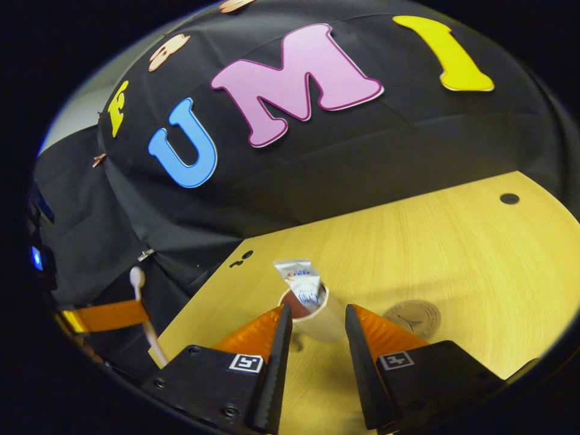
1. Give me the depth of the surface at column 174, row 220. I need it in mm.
Its depth is about 865 millimeters.
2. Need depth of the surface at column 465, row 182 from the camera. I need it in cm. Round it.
Somewhere near 37 centimeters.
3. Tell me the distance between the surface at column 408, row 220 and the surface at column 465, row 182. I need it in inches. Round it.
It's about 10 inches.
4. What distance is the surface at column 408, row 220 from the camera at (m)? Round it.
That's 0.40 meters.
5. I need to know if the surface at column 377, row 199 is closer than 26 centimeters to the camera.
Nope.
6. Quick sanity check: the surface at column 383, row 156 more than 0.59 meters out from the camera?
Nope.
